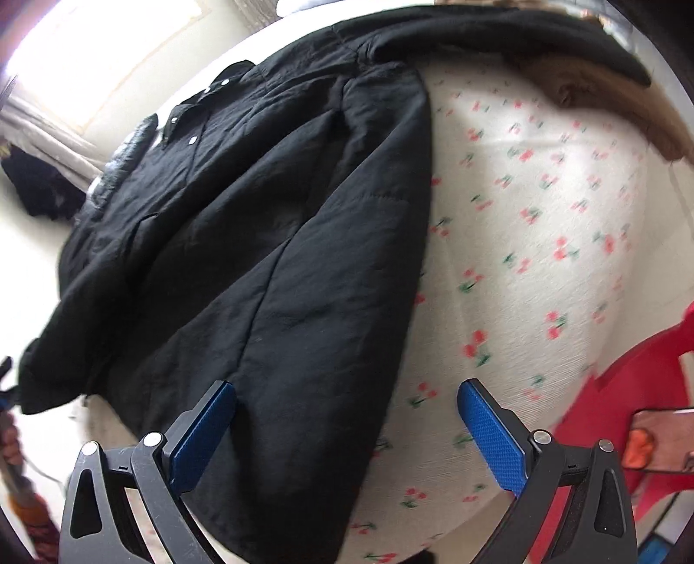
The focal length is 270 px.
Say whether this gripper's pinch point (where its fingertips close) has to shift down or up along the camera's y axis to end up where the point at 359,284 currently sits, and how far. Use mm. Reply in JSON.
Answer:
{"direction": "up", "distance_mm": 44}

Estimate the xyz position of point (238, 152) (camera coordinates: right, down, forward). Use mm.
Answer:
(-87, -121, 176)

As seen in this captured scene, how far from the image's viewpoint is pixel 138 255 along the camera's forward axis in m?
0.17

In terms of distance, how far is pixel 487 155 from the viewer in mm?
162

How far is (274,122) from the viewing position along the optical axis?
0.18 m

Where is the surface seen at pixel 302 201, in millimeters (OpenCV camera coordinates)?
(-30, -66, 162)

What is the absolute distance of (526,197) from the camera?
14.2 centimetres

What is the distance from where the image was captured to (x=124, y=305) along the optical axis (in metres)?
0.18

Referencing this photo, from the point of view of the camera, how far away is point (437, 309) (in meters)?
0.14

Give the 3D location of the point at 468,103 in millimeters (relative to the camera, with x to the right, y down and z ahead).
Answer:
(118, -198, 189)

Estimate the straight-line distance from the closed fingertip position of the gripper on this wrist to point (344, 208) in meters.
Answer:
0.09

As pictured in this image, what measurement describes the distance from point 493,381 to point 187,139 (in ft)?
1.62

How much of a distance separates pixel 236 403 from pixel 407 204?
12.5cm

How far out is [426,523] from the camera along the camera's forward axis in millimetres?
101

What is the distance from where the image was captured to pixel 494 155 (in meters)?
0.16

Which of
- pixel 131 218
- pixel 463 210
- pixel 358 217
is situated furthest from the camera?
pixel 131 218

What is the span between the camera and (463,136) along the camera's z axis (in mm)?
174

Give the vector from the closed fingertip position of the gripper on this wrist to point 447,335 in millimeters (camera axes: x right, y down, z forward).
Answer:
(50, -21, 2)

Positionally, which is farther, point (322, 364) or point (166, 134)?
point (166, 134)

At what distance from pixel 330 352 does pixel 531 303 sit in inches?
4.33

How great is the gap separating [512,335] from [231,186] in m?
0.20

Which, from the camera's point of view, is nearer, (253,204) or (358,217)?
(358,217)

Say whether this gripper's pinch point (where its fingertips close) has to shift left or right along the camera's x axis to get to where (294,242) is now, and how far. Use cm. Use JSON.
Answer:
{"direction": "left", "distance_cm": 3.0}

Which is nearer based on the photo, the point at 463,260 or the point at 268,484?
the point at 268,484

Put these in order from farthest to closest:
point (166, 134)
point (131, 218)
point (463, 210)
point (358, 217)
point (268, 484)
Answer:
point (166, 134), point (131, 218), point (463, 210), point (358, 217), point (268, 484)

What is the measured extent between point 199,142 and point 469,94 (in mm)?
348

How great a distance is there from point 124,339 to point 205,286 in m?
0.12
